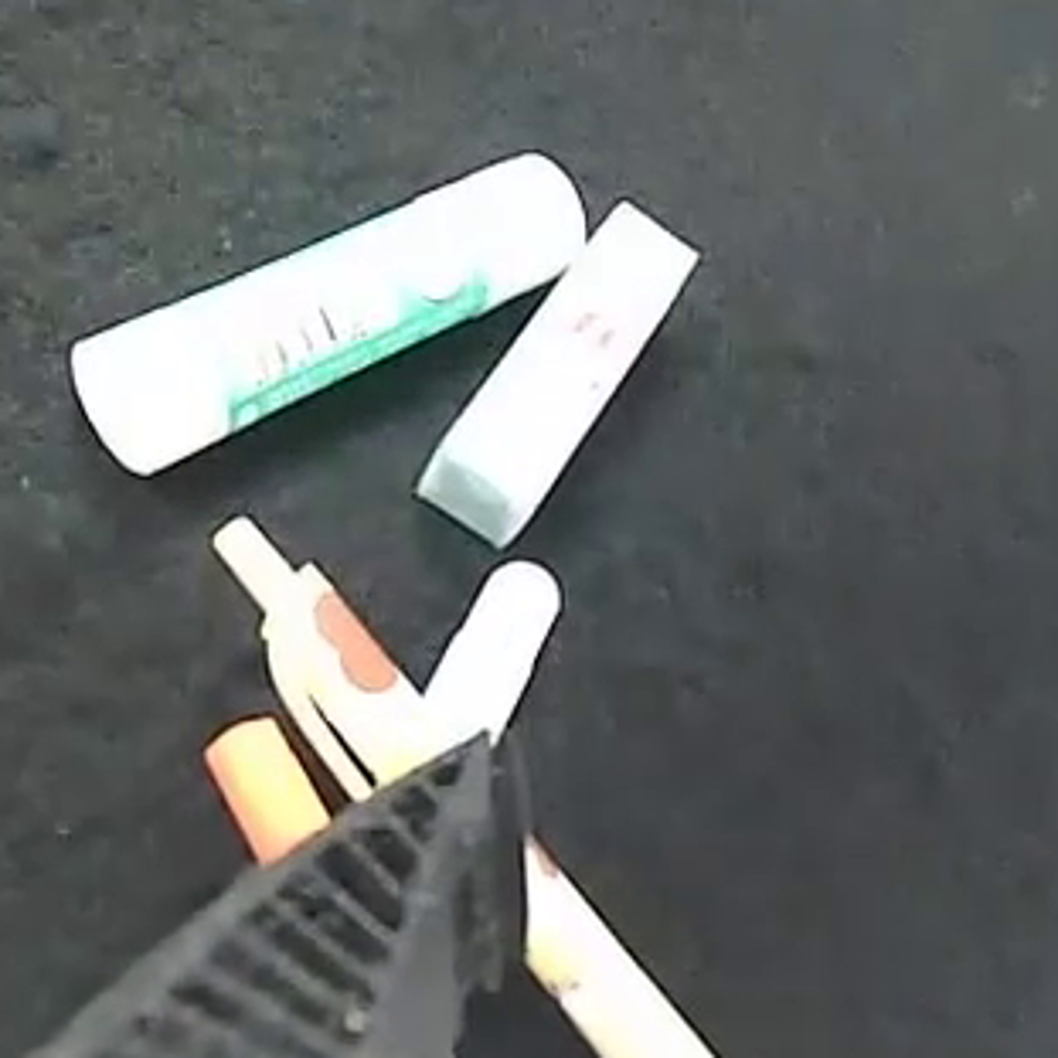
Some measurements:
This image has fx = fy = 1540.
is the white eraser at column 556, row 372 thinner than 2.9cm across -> Yes.
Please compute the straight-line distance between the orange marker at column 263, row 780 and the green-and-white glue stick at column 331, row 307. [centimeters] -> About 7.1cm, straight-line.
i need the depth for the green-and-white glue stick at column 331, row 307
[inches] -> I'd say 8.9in.
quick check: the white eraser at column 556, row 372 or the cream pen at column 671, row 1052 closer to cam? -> It's the cream pen.
